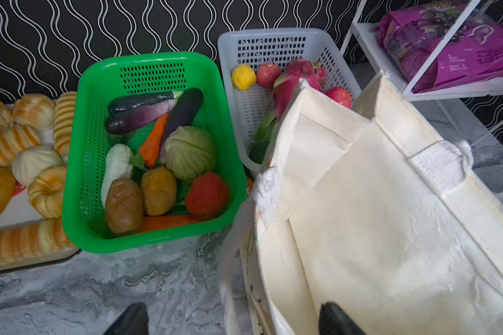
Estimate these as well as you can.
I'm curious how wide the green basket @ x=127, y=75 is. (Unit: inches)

Somewhere near 10.4 inches.

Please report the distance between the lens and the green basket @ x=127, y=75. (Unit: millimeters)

About 530 millimeters from the camera.

